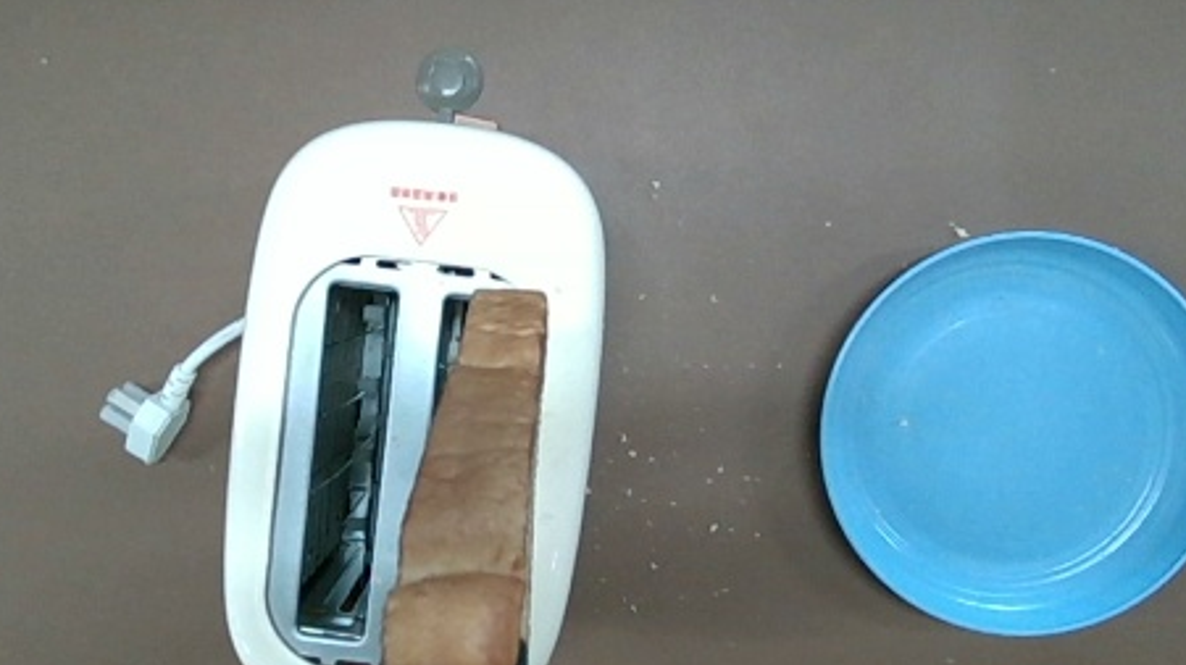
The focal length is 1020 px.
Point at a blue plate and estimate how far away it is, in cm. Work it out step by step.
Location: (1029, 432)
Opposite edges: (937, 616), (1119, 251)
Apparent size = sqrt((1119 - 937)^2 + (616 - 251)^2) = 408 px
Actual size: about 19.8 cm
Distance from the camera = focal length * actual size / apparent size = 1020 * 19.8 / 408 = 49.5 cm
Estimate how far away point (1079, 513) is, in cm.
50.8
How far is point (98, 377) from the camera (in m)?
0.528
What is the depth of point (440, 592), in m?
0.142
